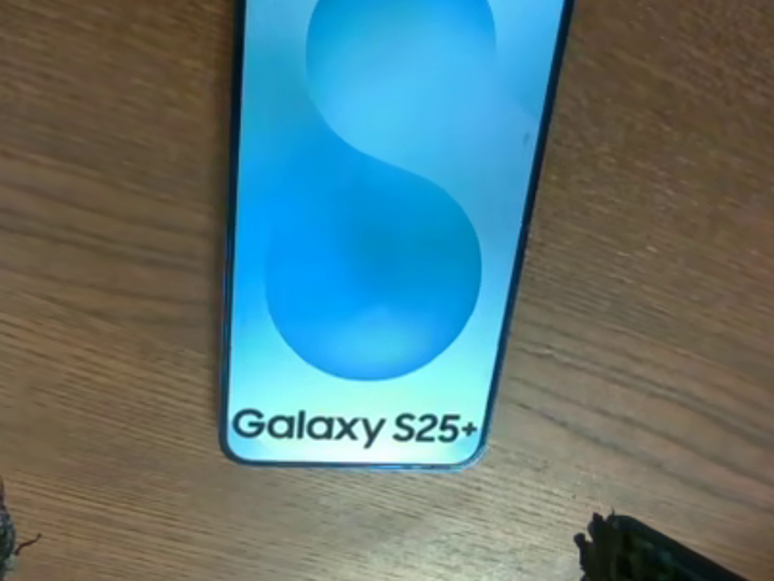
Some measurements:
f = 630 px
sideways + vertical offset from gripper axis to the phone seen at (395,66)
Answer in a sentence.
Slide 0.8 inches right and 2.5 inches up.
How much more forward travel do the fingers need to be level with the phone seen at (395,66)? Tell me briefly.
Close to 3.4 inches.
